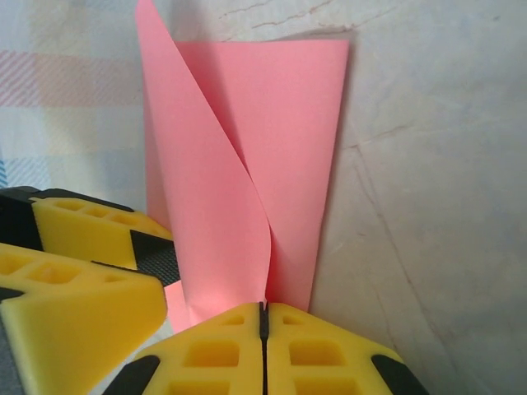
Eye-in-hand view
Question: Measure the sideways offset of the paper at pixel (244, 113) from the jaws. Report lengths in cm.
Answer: 0.6 cm to the left

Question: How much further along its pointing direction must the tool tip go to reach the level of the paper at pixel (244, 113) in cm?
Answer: around 2.3 cm

